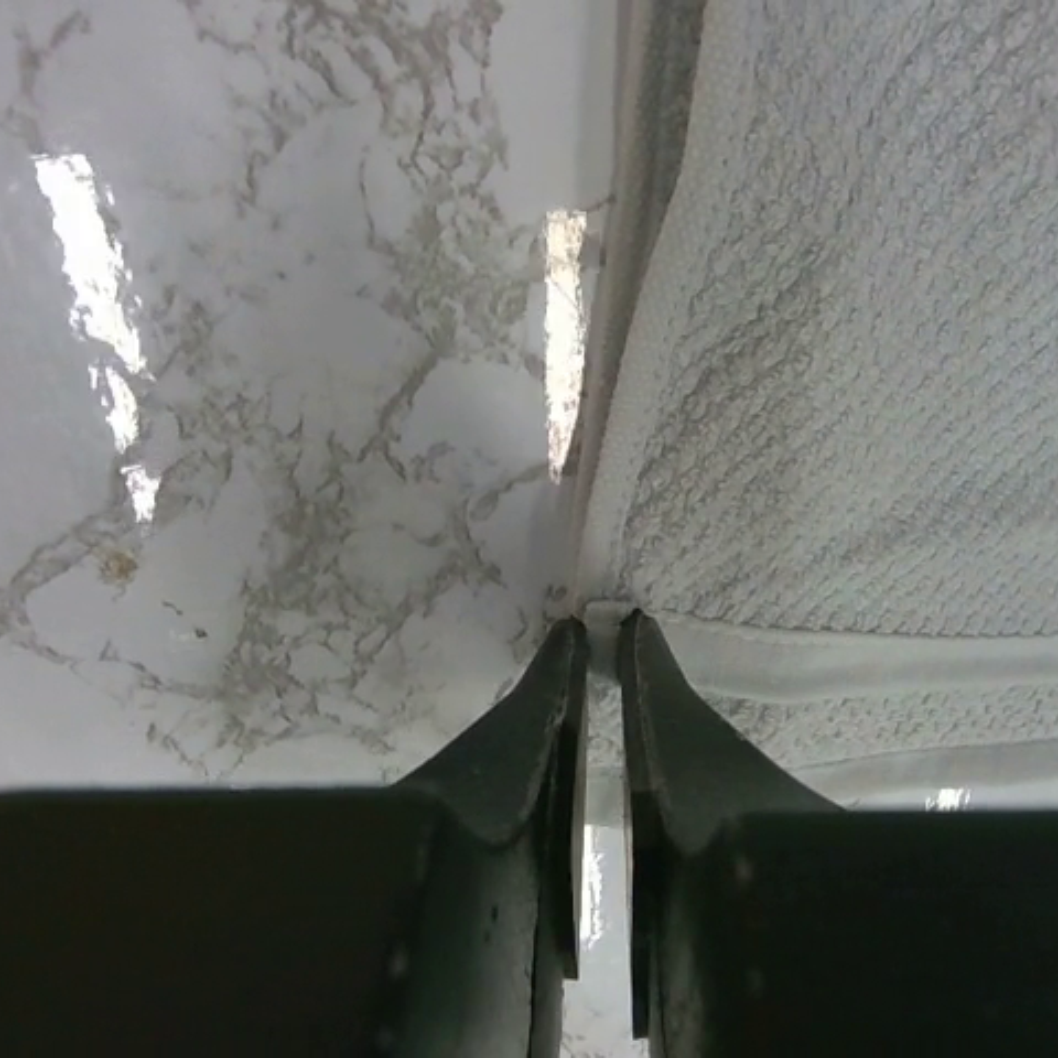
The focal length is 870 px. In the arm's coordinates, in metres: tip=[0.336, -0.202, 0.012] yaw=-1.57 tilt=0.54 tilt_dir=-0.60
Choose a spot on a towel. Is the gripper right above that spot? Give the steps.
Towel: pixel (944, 479)
Where the gripper would land: (599, 633)
Offset right in the image ≈ 0.064 m
Offset up in the image ≈ 0.022 m
Image right, in the arm's axes = (cos(yaw), sin(yaw)) = (cos(-1.57), sin(-1.57)) = (0.001, -1.000)
Image up, in the arm's axes = (-sin(yaw), cos(yaw)) = (1.000, 0.001)
Move = offset right × image right + offset up × image up = 0.064 × (0.001, -1.000) + 0.022 × (1.000, 0.001) = (0.022, -0.064) m
New position = tip + move = (0.336, -0.202) + (0.022, -0.064) = (0.358, -0.266) m
Length of the move = √(0.022² + (-0.064)²) = 0.068 m
Lined up (within 0.02 m)? 0.068 ≥ 0.02, so no
